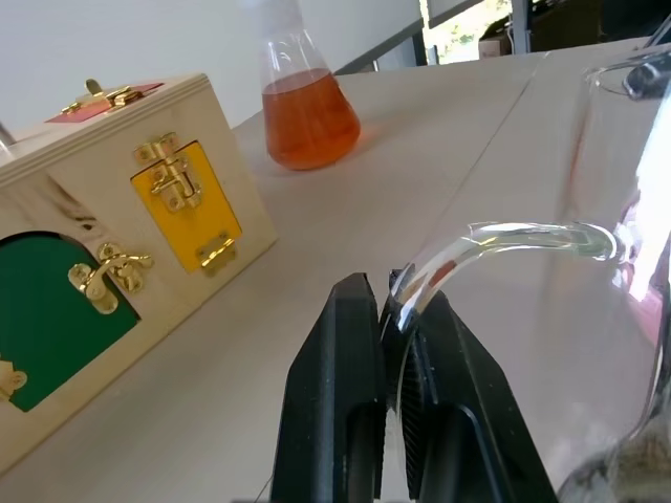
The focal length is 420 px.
Prompt: Not the pixel distance, the real one: how far is pixel 108,234 from pixel 441,121? Give it in m.
Response: 0.329

Prompt: Quick one: depth of pixel 542,191? Give it in m.
Response: 0.273

Prompt: closer to camera: pixel 553,64 or pixel 407,359?
Response: pixel 407,359

Prompt: what's the gap in depth from pixel 108,234 to pixel 179,316
Give it in m.
Response: 0.046

Prompt: Which is closer to where the photo was taken from, pixel 255,24 or pixel 441,121?
Response: pixel 255,24

